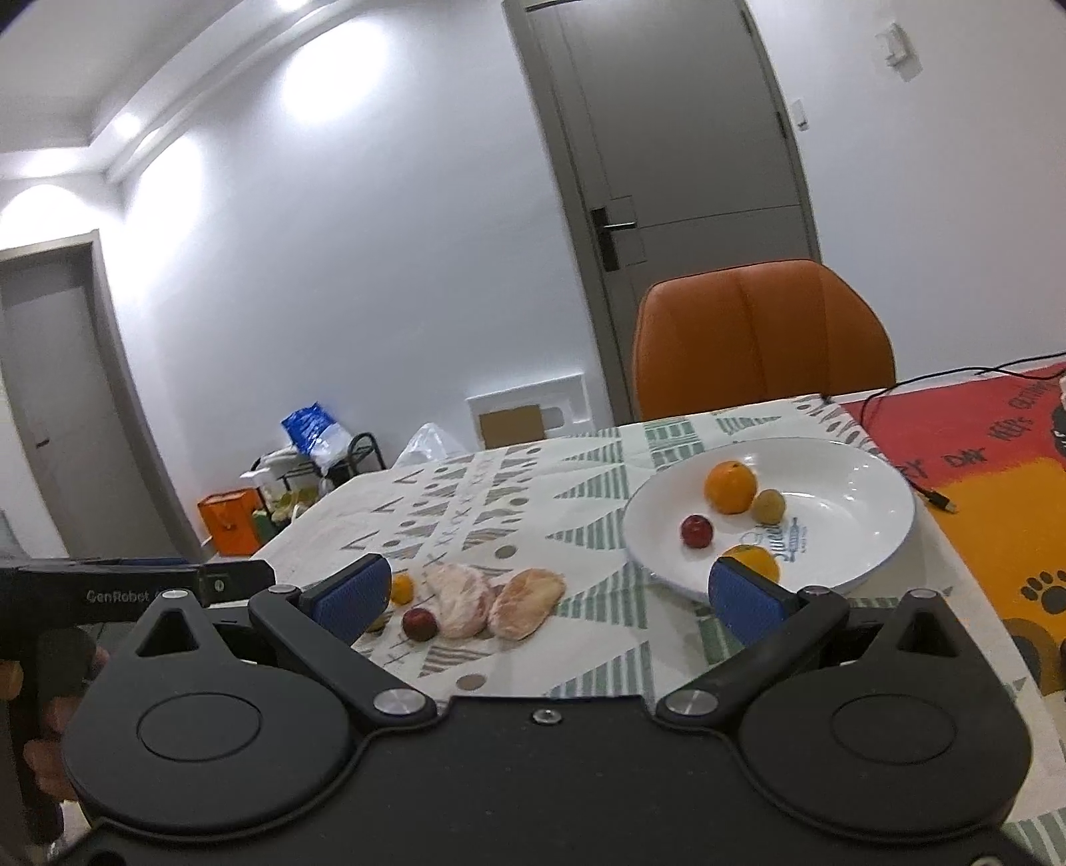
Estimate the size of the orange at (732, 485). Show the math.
Actual size ≈ 4.0 cm
Endpoints: (714, 507), (748, 467)
Apparent size = √((748 - 714)² + (507 - 467)²) = 52 px
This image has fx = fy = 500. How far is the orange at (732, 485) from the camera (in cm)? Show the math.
Depth = focal length · actual size / apparent size = 500 · 4.0 / 52 = 38.5 cm
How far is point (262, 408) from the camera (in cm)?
212.0
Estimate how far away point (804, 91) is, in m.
1.147
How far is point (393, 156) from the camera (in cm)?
163.7
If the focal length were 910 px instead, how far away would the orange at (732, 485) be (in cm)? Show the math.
Depth = focal length · actual size / apparent size = 910 · 4.0 / 52 = 70.0 cm
